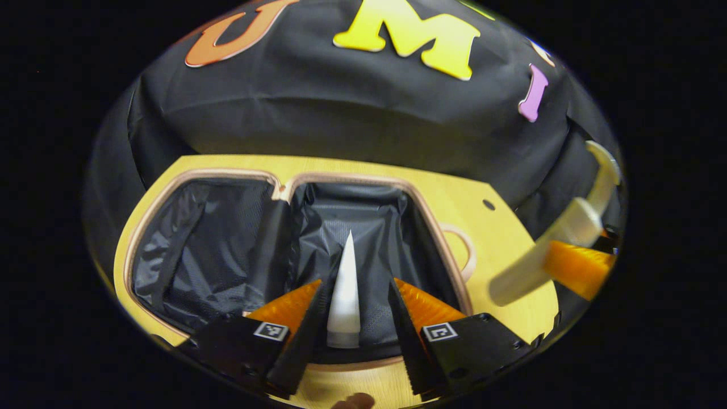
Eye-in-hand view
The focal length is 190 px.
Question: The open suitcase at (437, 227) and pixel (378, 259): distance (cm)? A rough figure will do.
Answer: 10 cm

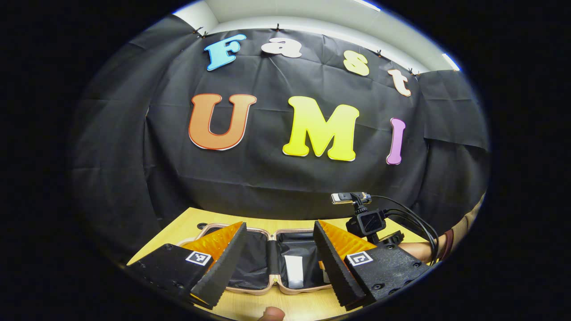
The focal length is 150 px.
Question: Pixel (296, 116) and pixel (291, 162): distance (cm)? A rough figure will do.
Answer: 22 cm

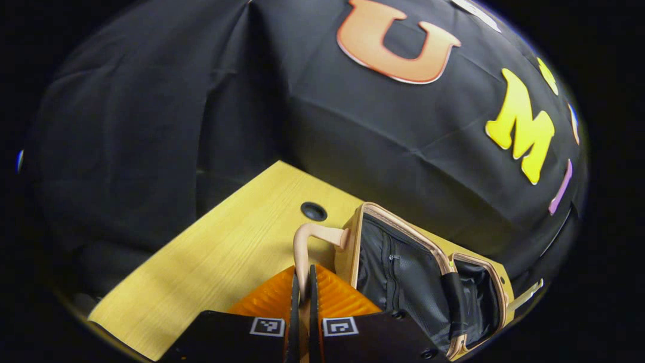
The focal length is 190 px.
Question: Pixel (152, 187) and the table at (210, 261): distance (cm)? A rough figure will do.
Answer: 33 cm

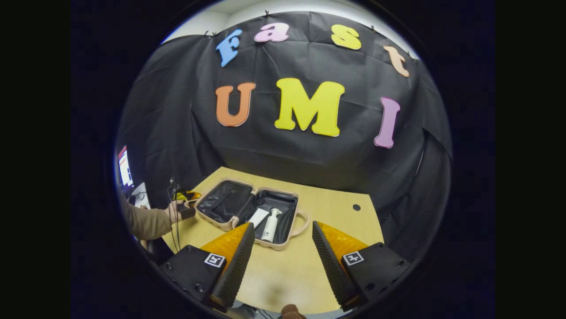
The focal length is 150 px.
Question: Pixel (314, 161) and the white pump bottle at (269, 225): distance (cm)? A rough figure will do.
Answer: 48 cm

